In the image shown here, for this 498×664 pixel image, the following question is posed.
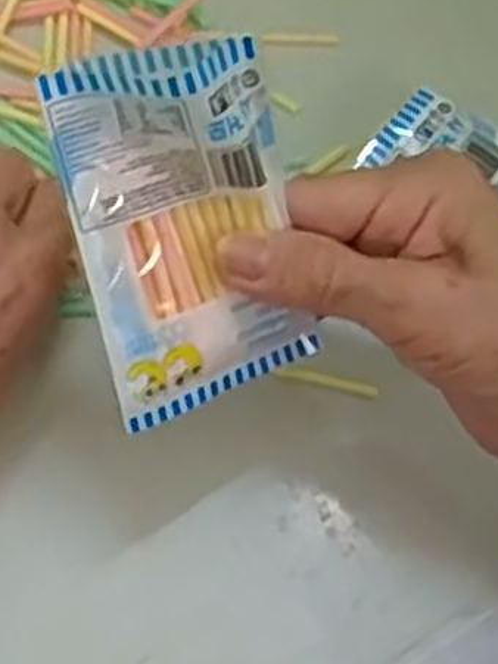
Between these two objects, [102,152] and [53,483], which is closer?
[102,152]

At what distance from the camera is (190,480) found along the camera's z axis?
37.3cm

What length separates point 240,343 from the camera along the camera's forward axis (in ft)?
1.068

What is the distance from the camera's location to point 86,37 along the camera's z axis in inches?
17.47

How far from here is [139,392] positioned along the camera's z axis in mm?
317

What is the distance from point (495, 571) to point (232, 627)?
84 millimetres

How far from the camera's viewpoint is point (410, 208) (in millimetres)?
304

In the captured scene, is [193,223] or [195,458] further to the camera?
[195,458]

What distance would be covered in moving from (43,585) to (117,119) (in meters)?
0.155

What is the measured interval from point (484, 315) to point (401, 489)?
102mm

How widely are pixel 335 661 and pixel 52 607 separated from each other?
89mm

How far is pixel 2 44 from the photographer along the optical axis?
438 millimetres

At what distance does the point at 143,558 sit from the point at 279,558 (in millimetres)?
43

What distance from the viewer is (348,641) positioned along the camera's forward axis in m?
0.359

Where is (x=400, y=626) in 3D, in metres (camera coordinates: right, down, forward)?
(0.046, 0.090, 0.361)

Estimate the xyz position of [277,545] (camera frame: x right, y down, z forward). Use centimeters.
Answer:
(0.9, 6.7, 36.8)

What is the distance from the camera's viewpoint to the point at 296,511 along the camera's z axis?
37.1cm

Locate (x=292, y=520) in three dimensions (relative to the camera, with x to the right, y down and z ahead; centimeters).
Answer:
(1.4, 6.0, 37.1)

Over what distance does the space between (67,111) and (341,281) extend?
8.5cm

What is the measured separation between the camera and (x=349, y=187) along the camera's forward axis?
0.310 meters
